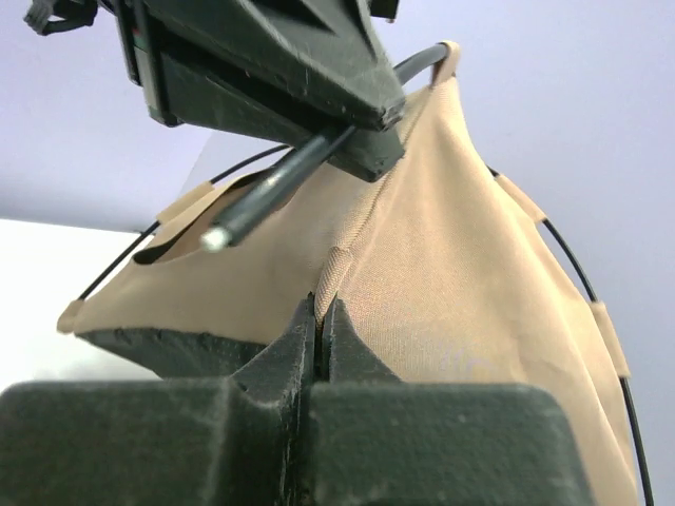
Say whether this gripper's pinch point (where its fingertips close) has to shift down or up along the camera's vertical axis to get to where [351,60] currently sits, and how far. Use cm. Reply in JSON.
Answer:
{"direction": "up", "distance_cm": 6.6}

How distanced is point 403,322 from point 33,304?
517mm

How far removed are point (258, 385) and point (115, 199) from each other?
0.814 m

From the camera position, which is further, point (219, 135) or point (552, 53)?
point (219, 135)

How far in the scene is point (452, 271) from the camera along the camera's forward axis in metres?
0.206

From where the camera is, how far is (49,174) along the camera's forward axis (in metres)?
0.660

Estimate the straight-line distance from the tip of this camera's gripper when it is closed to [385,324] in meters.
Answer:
0.032

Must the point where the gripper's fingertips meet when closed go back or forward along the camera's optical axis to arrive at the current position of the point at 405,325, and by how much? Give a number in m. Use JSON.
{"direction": "forward", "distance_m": 0.026}

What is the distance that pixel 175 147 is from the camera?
79.7cm

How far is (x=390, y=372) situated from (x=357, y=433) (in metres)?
0.054

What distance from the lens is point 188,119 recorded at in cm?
13.9

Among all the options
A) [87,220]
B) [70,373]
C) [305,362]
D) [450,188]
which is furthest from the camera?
[87,220]

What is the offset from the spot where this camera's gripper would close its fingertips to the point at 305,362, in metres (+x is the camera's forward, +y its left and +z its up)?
(-0.058, 0.002, -0.004)

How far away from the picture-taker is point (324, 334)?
11.0cm

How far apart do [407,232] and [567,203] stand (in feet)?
1.409

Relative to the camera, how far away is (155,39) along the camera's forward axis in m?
0.123

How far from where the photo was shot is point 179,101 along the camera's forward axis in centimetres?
13.5

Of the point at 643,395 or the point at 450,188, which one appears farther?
the point at 643,395

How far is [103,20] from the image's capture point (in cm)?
59.1

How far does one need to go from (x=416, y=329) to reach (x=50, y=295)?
537 millimetres

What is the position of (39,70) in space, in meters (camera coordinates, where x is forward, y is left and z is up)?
(0.572, 0.421, 0.259)

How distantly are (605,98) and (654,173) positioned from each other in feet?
0.361

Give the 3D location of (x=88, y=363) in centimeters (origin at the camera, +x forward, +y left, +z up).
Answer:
(47.4, 29.2, -12.5)

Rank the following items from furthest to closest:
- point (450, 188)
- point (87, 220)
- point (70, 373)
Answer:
point (87, 220), point (70, 373), point (450, 188)

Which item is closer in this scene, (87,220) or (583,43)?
(583,43)

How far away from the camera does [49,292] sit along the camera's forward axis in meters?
0.532

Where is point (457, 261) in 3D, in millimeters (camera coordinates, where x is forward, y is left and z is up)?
(210, -59, -3)
